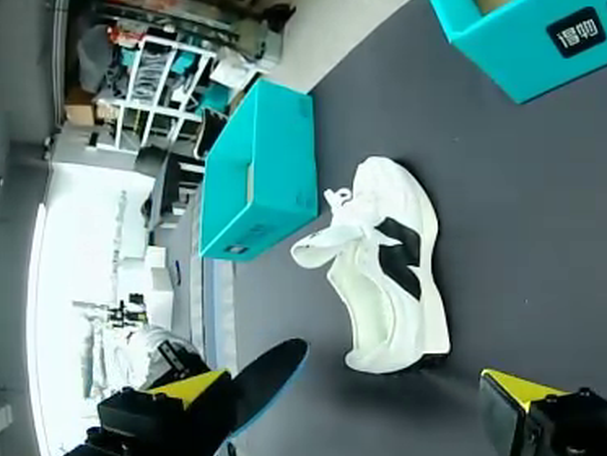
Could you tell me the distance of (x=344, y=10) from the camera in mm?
2287

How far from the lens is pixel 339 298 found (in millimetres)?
566

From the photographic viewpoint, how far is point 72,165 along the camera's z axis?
412.7 centimetres

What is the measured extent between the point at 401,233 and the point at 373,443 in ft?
1.085

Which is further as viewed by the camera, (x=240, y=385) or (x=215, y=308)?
(x=215, y=308)

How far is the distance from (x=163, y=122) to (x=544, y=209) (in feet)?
16.204

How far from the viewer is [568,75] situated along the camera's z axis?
25.5 centimetres

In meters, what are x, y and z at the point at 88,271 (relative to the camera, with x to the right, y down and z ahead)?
(-2.757, 0.481, 3.708)

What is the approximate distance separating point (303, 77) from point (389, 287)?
2636 mm

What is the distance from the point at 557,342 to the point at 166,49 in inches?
147.48

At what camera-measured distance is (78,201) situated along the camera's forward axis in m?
4.015

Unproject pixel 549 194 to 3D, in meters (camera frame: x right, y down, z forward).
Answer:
(0.249, -0.039, 0.284)

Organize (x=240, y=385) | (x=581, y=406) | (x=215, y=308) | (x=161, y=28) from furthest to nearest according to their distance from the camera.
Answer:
(x=161, y=28), (x=215, y=308), (x=240, y=385), (x=581, y=406)

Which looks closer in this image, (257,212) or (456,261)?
(456,261)

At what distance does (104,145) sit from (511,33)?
17.633 feet

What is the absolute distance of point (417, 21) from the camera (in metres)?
0.488

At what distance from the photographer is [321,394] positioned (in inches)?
22.71

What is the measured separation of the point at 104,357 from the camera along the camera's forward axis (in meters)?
2.158

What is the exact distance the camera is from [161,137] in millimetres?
4597

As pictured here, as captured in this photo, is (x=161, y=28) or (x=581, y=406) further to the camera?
(x=161, y=28)

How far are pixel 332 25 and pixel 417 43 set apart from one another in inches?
91.31

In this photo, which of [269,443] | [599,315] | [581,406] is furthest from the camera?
[269,443]

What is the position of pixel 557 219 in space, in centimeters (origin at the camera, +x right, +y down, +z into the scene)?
(25.1, -1.3, 27.3)
